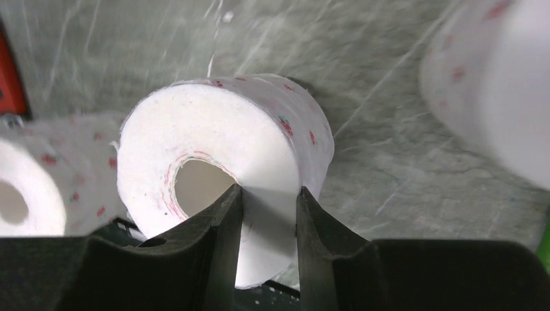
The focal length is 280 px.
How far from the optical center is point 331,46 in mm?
233

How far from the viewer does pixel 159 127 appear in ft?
0.45

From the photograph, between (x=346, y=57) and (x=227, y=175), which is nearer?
(x=227, y=175)

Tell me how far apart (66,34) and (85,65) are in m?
0.04

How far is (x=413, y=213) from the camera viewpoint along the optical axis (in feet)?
0.85

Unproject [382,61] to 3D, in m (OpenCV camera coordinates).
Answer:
(0.083, -0.075, 0.227)

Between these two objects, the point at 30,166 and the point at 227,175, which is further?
the point at 30,166

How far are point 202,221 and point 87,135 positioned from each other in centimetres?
21.2

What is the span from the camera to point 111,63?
0.943 ft

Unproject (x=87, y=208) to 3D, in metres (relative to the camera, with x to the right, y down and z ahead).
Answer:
(-0.155, 0.044, 0.223)

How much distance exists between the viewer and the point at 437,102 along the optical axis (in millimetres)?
190

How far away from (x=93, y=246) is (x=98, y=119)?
28.9 centimetres

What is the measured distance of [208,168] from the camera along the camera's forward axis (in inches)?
5.65

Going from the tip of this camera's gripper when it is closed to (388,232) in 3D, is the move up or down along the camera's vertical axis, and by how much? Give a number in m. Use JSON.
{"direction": "down", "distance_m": 0.057}

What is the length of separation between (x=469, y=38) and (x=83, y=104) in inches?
14.12

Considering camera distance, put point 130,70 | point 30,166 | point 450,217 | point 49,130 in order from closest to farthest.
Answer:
point 30,166
point 49,130
point 450,217
point 130,70

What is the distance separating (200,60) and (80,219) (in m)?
0.17

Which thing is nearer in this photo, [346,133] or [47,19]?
[346,133]

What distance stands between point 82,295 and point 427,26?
252mm

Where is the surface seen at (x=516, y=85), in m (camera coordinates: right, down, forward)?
(0.097, -0.028, 0.114)

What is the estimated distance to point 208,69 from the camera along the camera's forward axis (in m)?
0.26

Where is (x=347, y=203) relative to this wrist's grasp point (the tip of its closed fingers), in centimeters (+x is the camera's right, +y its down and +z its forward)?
(7.0, 2.8, 12.2)

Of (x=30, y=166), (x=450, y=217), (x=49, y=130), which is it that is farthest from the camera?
(x=450, y=217)

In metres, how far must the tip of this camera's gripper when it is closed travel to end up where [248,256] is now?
0.04

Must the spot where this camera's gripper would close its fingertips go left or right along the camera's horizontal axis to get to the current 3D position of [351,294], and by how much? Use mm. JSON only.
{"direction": "right", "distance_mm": 16}

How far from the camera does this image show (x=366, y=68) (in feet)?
0.76

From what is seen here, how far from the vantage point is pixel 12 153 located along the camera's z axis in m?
0.20
